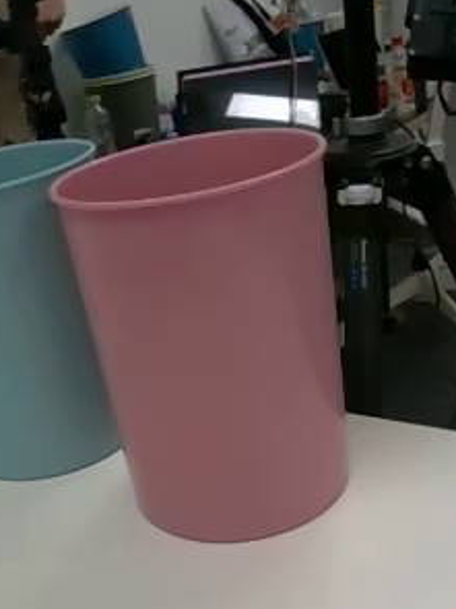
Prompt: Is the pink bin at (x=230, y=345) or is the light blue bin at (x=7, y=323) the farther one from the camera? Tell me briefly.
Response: The more distant is the light blue bin.

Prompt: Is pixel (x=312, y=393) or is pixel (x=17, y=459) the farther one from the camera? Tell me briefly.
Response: The more distant is pixel (x=17, y=459).

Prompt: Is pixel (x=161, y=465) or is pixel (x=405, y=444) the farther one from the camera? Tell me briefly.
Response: The more distant is pixel (x=405, y=444).

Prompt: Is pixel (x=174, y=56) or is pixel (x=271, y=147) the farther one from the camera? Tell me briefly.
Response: The more distant is pixel (x=174, y=56).

